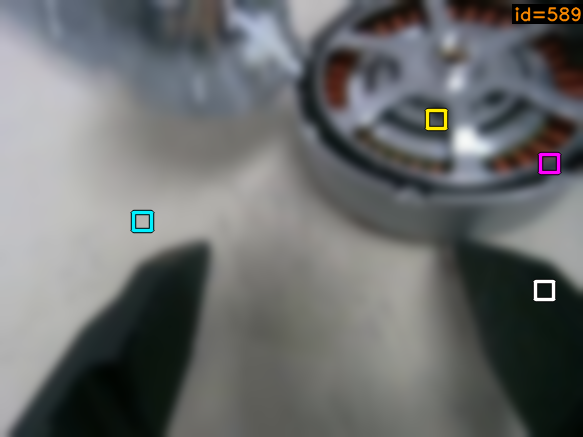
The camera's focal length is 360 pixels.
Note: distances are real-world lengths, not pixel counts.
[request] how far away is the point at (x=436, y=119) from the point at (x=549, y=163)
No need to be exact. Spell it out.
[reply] Twenty-five millimetres
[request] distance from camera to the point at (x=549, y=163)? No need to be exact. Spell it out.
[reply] Seventy-two millimetres
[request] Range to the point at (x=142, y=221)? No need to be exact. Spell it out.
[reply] One hundred twelve millimetres
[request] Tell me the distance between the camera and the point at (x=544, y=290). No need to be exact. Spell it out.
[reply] Sixty-two millimetres
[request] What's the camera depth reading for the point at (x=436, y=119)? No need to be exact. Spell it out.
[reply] Eighty-four millimetres
